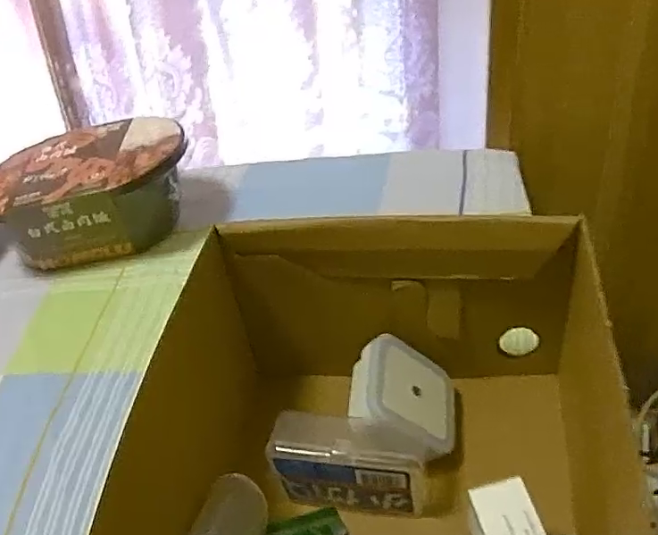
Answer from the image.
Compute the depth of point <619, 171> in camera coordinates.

66.3 centimetres

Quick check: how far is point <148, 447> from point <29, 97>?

147.3 centimetres

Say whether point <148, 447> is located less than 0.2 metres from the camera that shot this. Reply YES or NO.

NO

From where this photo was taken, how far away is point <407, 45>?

143.0 centimetres

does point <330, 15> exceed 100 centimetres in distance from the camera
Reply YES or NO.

YES

